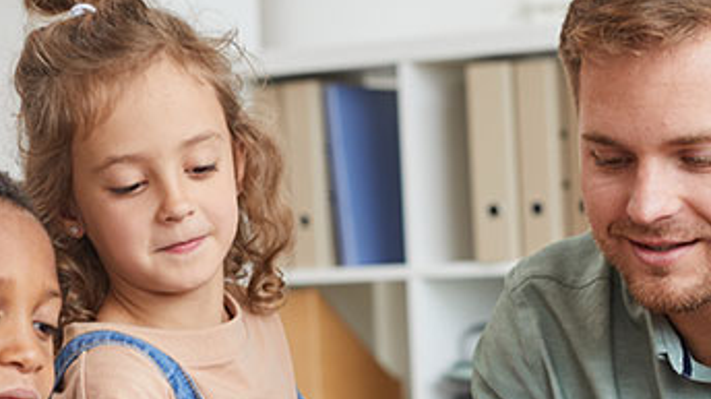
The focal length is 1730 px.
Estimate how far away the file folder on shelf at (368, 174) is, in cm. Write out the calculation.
Edge pixels: (359, 83), (370, 266)
Real size ≈ 35.4 cm
Size in the image = √((370 - 359)² + (266 - 83)²) = 183 px
Depth = focal length · real size / size in the image = 1730 · 35.4 / 183 = 334.7 cm
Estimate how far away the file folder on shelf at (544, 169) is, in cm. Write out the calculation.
Edge pixels: (539, 58), (548, 245)
Real size ≈ 34.0 cm
Size in the image = √((548 - 539)² + (245 - 58)²) = 187 px
Depth = focal length · real size / size in the image = 1730 · 34.0 / 187 = 314.5 cm
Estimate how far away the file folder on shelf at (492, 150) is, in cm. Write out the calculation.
Edge pixels: (489, 60), (500, 263)
Real size ≈ 37.3 cm
Size in the image = √((500 - 489)² + (263 - 60)²) = 203 px
Depth = focal length · real size / size in the image = 1730 · 37.3 / 203 = 317.9 cm
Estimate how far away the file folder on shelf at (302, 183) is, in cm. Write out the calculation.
Edge pixels: (288, 81), (303, 269)
Real size ≈ 36.4 cm
Size in the image = √((303 - 288)² + (269 - 81)²) = 189 px
Depth = focal length · real size / size in the image = 1730 · 36.4 / 189 = 333.2 cm
